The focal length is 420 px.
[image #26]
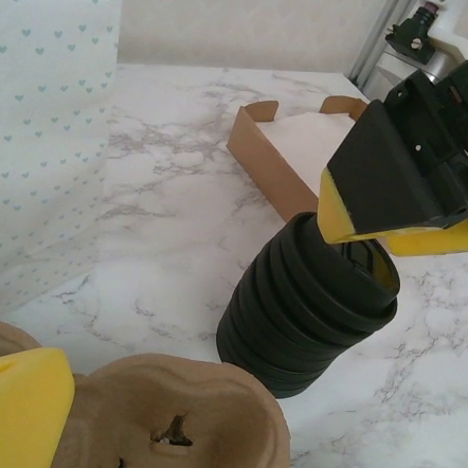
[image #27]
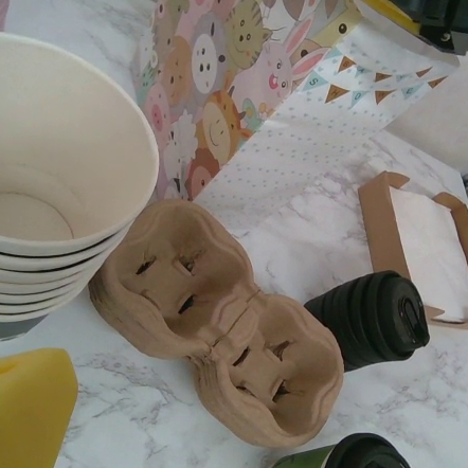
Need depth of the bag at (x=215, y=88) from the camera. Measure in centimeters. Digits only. 32.4
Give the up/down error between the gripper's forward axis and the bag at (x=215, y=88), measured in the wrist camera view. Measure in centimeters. up 2.0
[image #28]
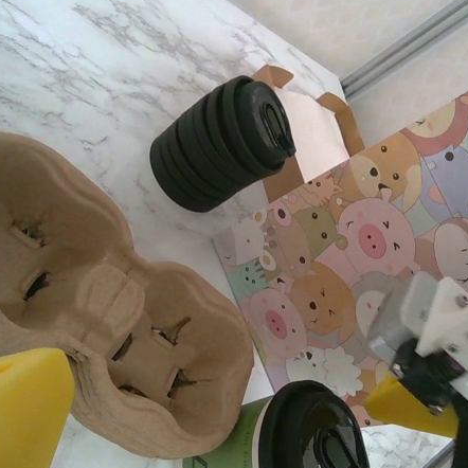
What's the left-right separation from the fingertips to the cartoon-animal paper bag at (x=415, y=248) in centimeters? right 9.5
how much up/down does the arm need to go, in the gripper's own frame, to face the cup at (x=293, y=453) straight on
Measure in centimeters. down 13.9
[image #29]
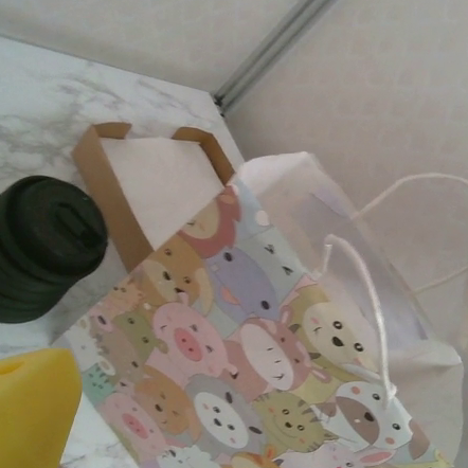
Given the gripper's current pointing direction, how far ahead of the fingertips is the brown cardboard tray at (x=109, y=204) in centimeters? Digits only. 35.9
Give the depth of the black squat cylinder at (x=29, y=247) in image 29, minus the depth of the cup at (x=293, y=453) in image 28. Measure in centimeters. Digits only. 6.7
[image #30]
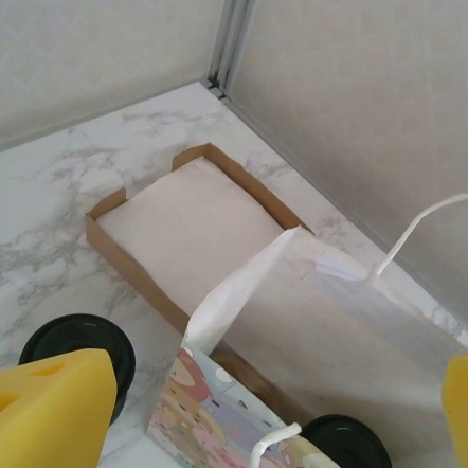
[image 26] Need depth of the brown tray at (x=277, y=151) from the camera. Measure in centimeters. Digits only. 42.1
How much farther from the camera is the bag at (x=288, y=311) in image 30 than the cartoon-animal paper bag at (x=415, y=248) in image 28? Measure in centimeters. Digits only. 4.6
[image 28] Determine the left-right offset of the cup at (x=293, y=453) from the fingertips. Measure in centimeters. right 0.8
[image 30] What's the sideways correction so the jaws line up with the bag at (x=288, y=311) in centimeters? right 0.6
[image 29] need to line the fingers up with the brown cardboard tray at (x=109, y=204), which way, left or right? left
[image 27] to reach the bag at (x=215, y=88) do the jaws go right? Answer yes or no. No.
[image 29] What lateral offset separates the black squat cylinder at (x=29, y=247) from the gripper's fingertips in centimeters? left 18.1
